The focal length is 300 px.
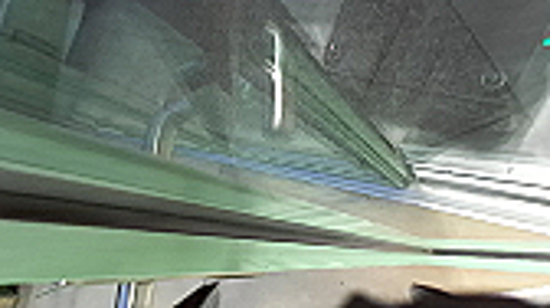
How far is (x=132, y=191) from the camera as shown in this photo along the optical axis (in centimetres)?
16.5

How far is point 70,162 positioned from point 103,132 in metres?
0.061

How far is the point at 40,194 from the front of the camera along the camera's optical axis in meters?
0.133

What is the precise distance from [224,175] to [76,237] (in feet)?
0.502

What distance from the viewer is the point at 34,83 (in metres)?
0.177

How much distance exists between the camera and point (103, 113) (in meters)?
0.228

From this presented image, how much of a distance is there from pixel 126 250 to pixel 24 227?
0.169 feet

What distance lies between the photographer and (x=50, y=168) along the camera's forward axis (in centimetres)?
13.6

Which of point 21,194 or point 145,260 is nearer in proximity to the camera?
point 21,194

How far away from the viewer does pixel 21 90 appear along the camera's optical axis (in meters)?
0.168

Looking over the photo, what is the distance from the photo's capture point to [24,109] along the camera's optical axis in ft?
0.541

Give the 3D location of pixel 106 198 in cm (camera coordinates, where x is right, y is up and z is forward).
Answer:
(-8.9, -2.3, 15.6)

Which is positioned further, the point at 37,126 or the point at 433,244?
the point at 433,244

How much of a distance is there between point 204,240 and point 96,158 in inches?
3.40

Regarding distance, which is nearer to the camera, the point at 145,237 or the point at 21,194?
the point at 21,194

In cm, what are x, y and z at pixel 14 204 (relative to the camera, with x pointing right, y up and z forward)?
(-10.6, -2.1, 12.1)

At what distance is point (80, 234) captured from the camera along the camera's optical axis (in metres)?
0.138

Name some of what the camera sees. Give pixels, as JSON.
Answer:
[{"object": "silver lever handle", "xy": [276, 83]}]
